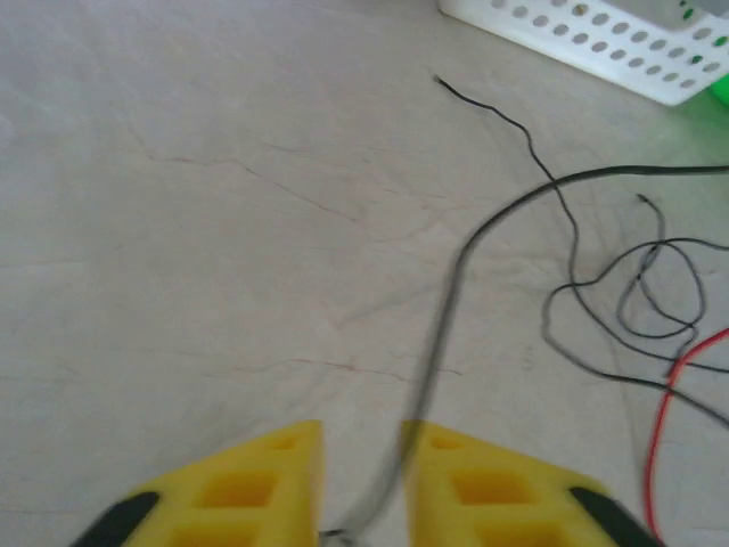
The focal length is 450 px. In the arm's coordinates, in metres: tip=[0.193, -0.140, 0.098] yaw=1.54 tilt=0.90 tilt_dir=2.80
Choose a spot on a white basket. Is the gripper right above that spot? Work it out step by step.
White basket: at (664, 50)
Spot straight below the gripper: (281, 450)
Gap right in the image ≈ 0.210 m
Gap up in the image ≈ 0.223 m
Image right, in the arm's axes = (cos(yaw), sin(yaw)) = (cos(1.54), sin(1.54)) = (0.031, 1.000)
Image up, in the arm's axes = (-sin(yaw), cos(yaw)) = (-1.000, 0.031)
Move = gap right * image right + gap up * image up = 0.210 * (0.031, 1.000) + 0.223 * (-1.000, 0.031) = (-0.216, 0.217) m
Goal = tip + move = (0.193, -0.140) + (-0.216, 0.217) = (-0.023, 0.077) m
Distance to move = sqrt((-0.216)^2 + 0.217^2) = 0.306 m
Lined up (within 0.02 m)? 0.306 >= 0.02, so no
